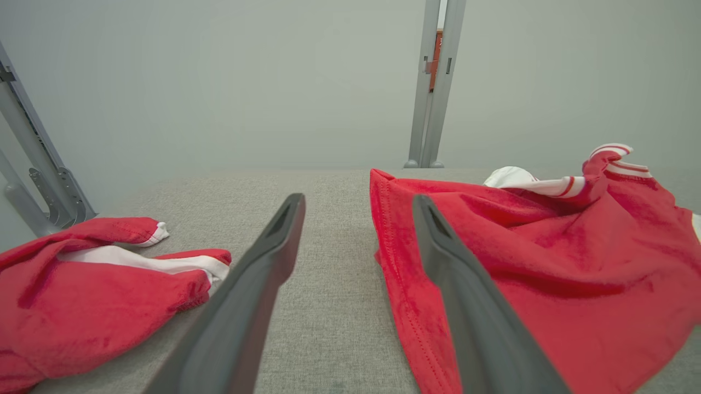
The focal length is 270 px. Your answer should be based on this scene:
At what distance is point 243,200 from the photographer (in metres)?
0.342

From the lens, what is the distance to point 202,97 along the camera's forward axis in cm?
64.1

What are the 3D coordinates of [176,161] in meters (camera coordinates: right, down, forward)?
(-0.478, -0.073, 0.727)

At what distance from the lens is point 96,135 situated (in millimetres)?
683

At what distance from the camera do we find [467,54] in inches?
23.40

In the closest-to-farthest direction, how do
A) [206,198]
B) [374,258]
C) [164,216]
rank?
1. [374,258]
2. [164,216]
3. [206,198]

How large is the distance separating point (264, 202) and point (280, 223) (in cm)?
26.0

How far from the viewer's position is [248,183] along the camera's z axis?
381 mm

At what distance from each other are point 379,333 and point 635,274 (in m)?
0.217

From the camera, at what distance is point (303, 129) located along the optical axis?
0.687 m

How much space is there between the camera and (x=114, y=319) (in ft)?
0.546

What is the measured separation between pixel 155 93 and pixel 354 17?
502 mm

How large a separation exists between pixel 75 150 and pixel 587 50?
51.88 inches

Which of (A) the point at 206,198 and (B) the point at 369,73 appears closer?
(A) the point at 206,198

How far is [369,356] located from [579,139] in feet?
2.711

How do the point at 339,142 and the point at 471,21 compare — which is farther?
the point at 339,142

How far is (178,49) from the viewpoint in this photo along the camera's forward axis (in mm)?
586

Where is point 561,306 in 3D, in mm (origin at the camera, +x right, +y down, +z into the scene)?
(160, 90, 198)

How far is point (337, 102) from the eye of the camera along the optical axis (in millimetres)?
653

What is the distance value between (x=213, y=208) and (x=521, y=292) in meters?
0.329

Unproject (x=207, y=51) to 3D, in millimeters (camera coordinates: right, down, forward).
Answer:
(-320, -308, 589)

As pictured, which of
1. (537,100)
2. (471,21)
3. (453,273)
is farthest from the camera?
(537,100)

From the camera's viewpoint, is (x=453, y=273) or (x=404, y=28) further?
(x=404, y=28)
